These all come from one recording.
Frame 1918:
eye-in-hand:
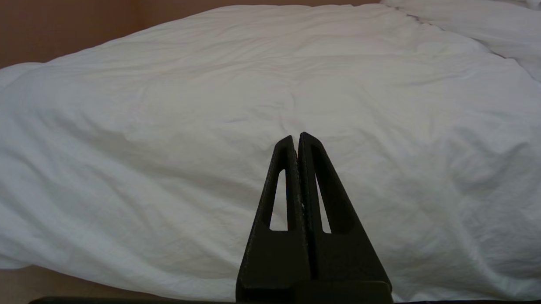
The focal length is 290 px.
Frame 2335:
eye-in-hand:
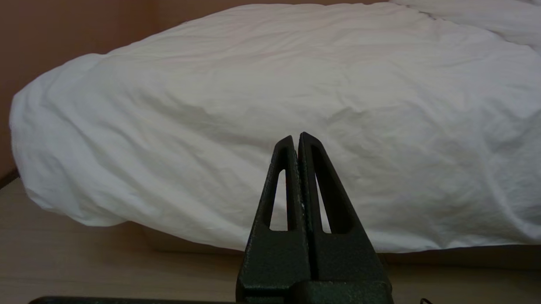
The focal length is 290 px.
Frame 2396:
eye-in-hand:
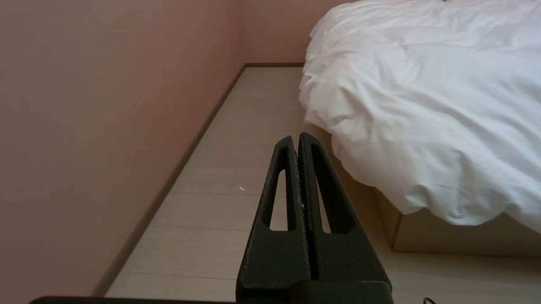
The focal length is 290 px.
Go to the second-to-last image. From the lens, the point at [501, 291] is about 75.1 centimetres away.
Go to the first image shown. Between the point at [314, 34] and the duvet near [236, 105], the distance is 50.7 centimetres.
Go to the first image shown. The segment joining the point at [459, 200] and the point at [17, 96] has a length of 80.3 centimetres.
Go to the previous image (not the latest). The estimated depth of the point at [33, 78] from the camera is 140.9 centimetres.
